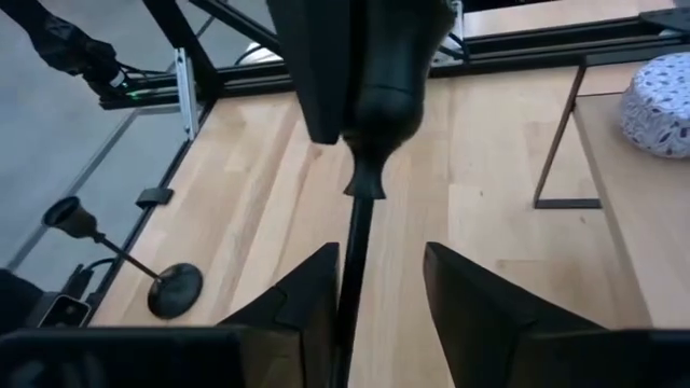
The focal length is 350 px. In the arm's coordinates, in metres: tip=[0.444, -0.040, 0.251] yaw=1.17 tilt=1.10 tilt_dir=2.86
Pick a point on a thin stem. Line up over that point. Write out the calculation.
Thin stem: at (357, 244)
Where the gripper would land: (380, 254)
Offset right in the picture ≈ -0.004 m
Offset up in the picture ≈ -0.009 m (measured in the arm's xy plane; from this camera angle, the point appears above the landing spot)
Picture right, in the arm's axes = (cos(yaw), sin(yaw)) = (cos(1.17), sin(1.17)) = (0.390, 0.921)
Picture up, in the arm's axes = (-sin(yaw), cos(yaw)) = (-0.921, 0.390)
Move = offset right × picture right + offset up × picture up = -0.004 × (0.390, 0.921) + (-0.009) × (-0.921, 0.390) = (0.007, -0.007) m
Target = tip + move = (0.444, -0.040) + (0.007, -0.007) = (0.451, -0.047) m
Length of the move = √(0.007² + (-0.007)²) = 0.010 m
Already lined up (within 0.02 m)? 0.010 < 0.02, so yes
